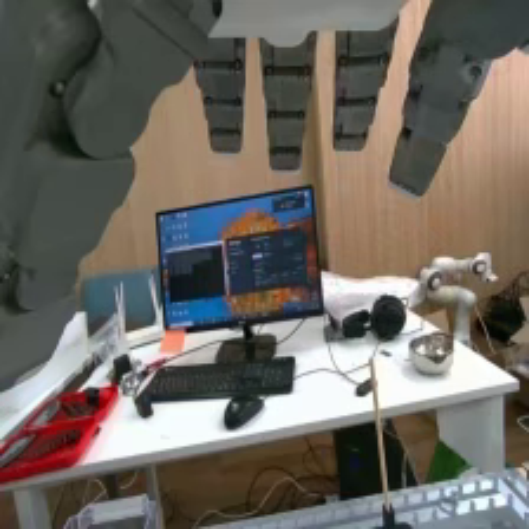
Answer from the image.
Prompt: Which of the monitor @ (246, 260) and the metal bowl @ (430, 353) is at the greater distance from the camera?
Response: monitor

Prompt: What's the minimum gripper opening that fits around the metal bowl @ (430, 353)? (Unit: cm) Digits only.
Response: 10.5

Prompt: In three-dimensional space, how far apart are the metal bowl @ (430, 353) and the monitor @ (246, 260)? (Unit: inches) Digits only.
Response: 23.0

